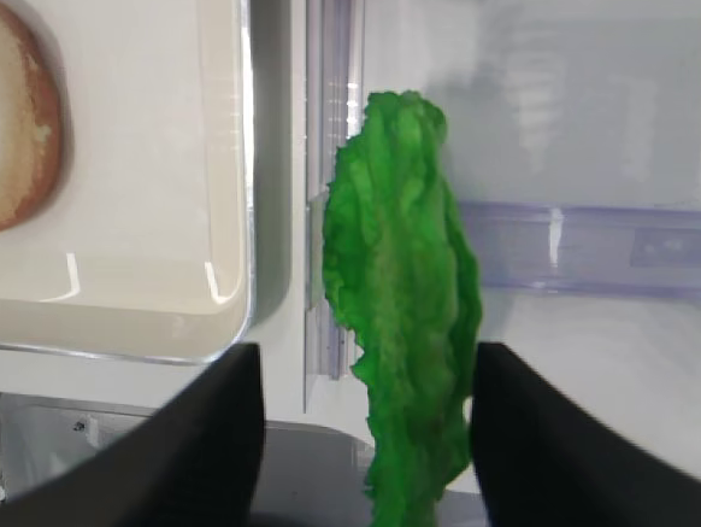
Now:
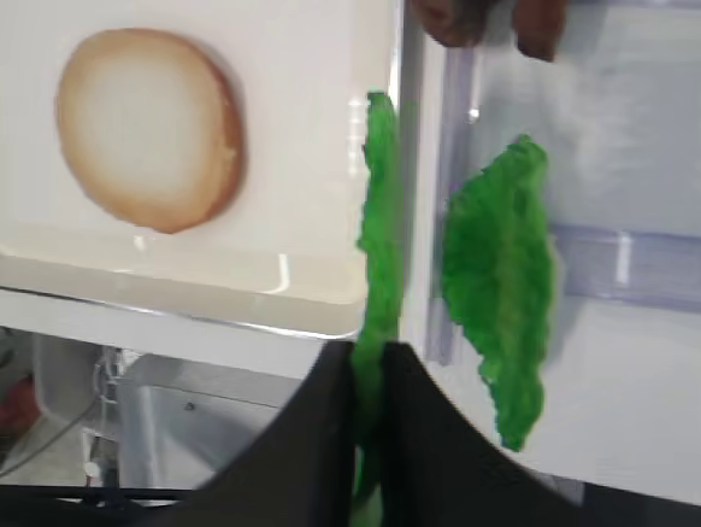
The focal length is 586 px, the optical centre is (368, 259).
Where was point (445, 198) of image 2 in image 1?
[324, 176]
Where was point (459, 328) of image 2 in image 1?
[351, 334]
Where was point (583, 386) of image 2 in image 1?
hidden
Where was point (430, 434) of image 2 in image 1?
on the gripper
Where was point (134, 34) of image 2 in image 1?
out of view
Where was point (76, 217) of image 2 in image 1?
out of view
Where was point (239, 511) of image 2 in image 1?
on the gripper
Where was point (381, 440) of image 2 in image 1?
on the gripper
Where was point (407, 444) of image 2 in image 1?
on the gripper
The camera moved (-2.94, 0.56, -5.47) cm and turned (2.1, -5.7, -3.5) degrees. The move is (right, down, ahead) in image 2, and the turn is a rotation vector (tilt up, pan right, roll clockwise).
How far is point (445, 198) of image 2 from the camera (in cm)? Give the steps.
Same point in image 1: (324, 176)
Lens distortion: small
Without the rotation = (324, 176) rotated by (-2.1, 5.7, 3.5) degrees = (387, 197)
Disparity in x = 387 - 445 = -58 px
Pixels from centre = 387 - 368 = 19 px
Depth = (focal length * move right - pixels from centre * move ahead) / disparity = (586 * (-2.94) - 19 * (-5.47)) / (-58) = (-1722.84 - (-103.93)) / (-58) = -1618.91 / (-58) = 27.9 cm
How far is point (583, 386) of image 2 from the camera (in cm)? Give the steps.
Same point in image 1: hidden, so can't triangulate
Depth by eye ≈ 29.0 cm
